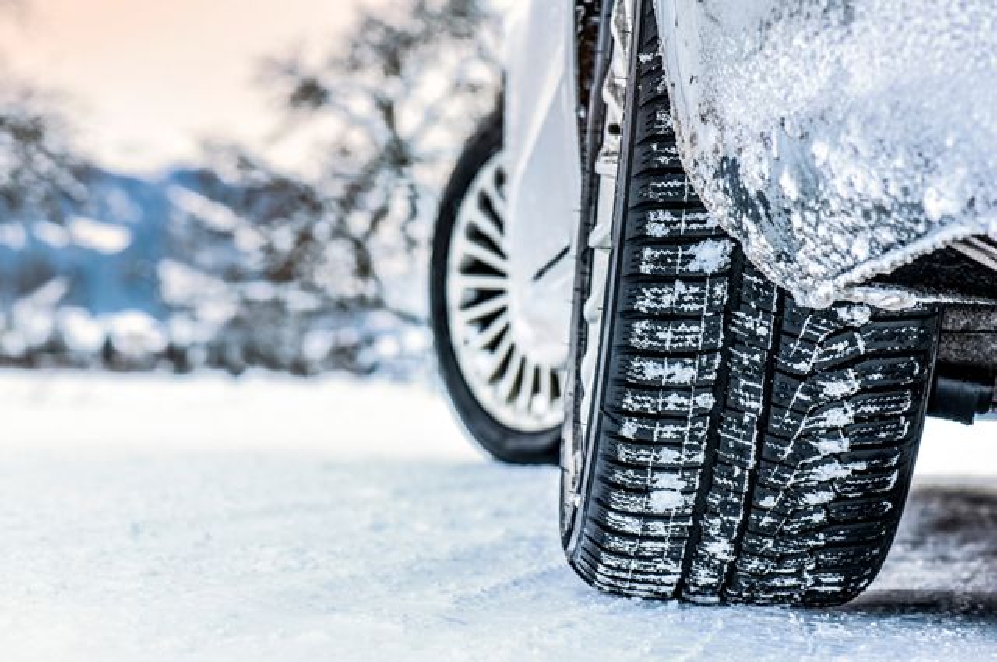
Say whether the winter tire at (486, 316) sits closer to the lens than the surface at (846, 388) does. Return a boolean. False
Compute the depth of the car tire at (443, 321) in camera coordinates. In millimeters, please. 2877 mm.
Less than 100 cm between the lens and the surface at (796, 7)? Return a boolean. False
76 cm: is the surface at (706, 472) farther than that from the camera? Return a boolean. True
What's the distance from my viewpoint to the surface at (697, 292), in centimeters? 168.7 cm.
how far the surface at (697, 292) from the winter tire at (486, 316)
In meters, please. 1.210 m.
